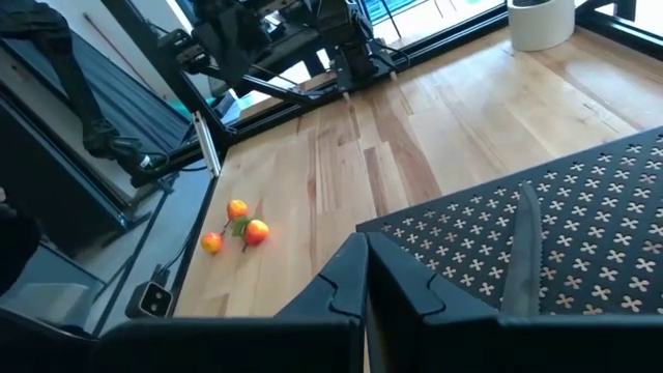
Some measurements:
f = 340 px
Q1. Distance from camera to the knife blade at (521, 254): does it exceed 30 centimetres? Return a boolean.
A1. False

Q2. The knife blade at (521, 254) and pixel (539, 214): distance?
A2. About 3 centimetres

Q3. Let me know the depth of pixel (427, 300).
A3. About 6 centimetres

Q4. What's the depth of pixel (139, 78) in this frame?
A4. About 324 centimetres

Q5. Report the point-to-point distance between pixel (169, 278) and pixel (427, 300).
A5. About 53 centimetres

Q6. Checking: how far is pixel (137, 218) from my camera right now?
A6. About 265 centimetres

